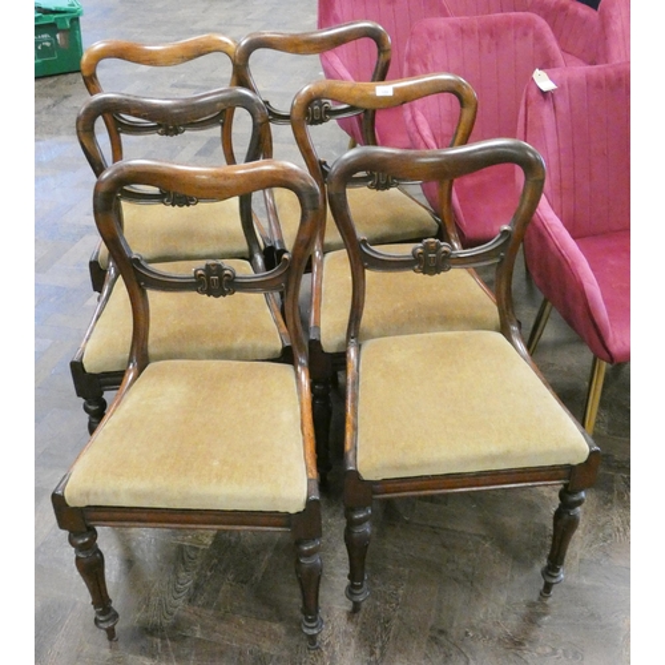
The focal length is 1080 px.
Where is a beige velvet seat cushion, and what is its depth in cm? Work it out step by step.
Location: (198, 440)
Opposite edges: (73, 467), (299, 424)
Size in pixels = √((299 - 73)² + (467 - 424)²) = 230 px
True size ≈ 43.1 cm
Depth = focal length × true size / size in pixels = 1080 × 43.1 / 230 = 202.4 cm
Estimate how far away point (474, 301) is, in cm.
237.2
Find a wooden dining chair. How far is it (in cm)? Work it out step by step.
Location: (200, 402)
Opposite edges: (112, 637), (216, 170)
Size in pixels = √((216 - 112)² + (637 - 170)²) = 478 px
True size ≈ 89.8 cm
Depth = focal length × true size / size in pixels = 1080 × 89.8 / 478 = 202.9 cm
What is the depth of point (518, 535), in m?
2.419
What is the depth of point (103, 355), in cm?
228.3
